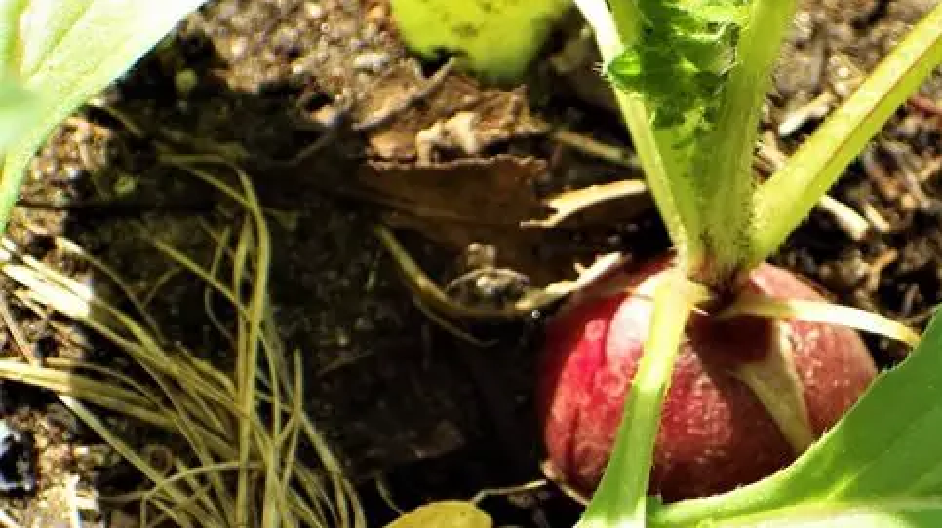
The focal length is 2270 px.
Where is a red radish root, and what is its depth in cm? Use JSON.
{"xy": [710, 384], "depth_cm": 20.2}
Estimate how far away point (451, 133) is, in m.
0.224
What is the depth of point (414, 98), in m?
0.225
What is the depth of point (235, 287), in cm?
21.7
